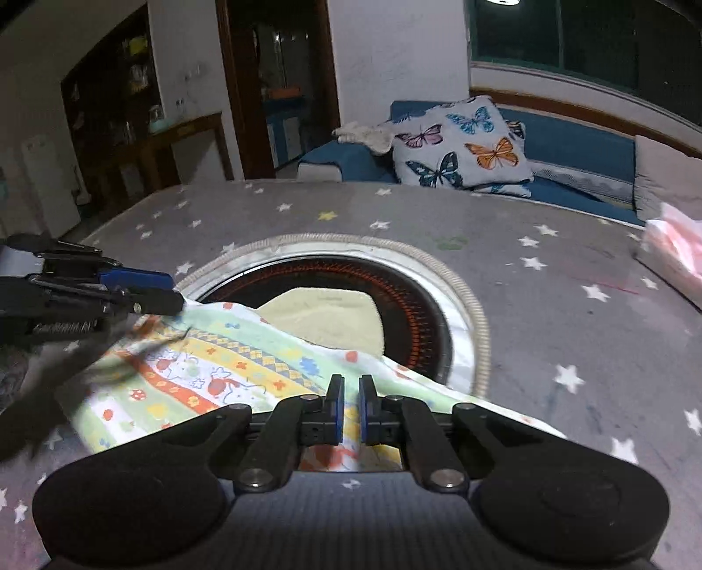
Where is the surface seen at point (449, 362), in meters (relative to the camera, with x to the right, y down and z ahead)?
(0.065, 0.040, 0.210)

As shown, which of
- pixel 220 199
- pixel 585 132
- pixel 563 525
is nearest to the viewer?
pixel 563 525

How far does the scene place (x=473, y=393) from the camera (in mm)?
185

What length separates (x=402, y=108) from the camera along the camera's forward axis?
1.510 meters

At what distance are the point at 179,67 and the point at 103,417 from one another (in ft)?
9.274

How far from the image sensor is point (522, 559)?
0.107ft

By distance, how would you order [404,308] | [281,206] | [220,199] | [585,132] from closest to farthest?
[404,308]
[281,206]
[220,199]
[585,132]

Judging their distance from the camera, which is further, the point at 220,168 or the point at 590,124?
the point at 220,168

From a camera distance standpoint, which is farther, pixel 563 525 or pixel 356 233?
pixel 356 233

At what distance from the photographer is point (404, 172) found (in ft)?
4.254

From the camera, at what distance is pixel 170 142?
1699 millimetres

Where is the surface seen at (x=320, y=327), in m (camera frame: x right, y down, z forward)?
(-0.022, 0.018, 0.233)

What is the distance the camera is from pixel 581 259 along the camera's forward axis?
0.942 ft

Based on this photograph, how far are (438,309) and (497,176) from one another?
1.222m

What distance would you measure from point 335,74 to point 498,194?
120.8 centimetres

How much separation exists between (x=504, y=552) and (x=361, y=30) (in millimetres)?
2076

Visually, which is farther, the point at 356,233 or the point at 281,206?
the point at 281,206

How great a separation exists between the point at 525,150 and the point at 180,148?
2611 millimetres

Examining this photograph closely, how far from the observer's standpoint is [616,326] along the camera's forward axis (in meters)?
0.208

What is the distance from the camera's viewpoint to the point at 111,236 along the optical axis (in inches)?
19.06

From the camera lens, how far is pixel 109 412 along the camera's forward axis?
0.542 feet

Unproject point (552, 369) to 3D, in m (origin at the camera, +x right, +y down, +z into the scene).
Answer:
(0.137, 0.045, 0.189)

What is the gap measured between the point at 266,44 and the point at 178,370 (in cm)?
403.2
